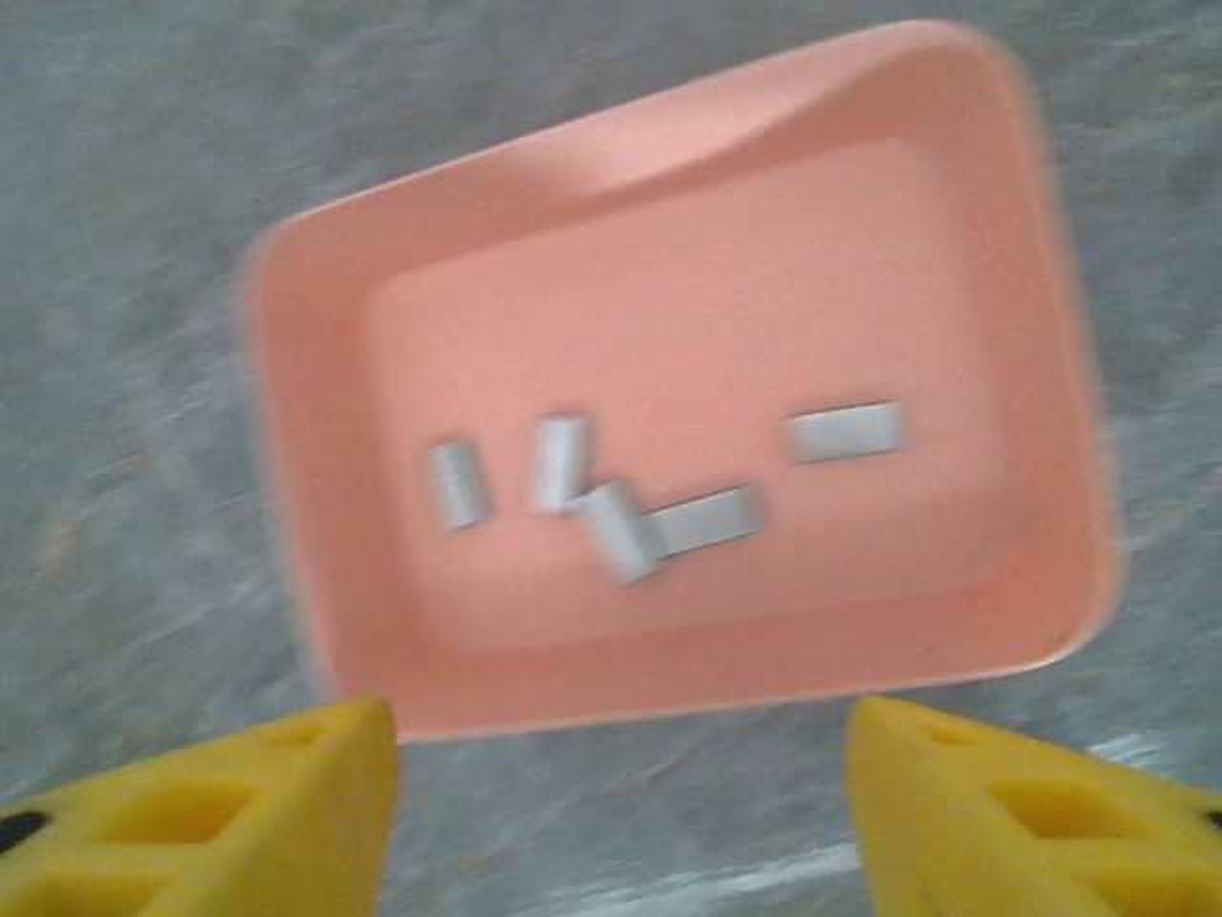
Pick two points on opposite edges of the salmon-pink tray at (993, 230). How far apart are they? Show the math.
Real size ≈ 13.1 cm
Edge pixels: (617, 108), (740, 703)
Apparent size = √((740 - 617)² + (703 - 108)²) = 608 px
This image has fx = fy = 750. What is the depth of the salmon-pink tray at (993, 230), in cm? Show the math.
Distance = focal length · real size / apparent size = 750 · 13.1 / 608 = 16.2 cm
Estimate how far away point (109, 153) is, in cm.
24.8
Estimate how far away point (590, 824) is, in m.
0.217
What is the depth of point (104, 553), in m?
0.256
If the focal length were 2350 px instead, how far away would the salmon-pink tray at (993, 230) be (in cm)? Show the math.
Distance = focal length · real size / apparent size = 2350 · 13.1 / 608 = 50.6 cm
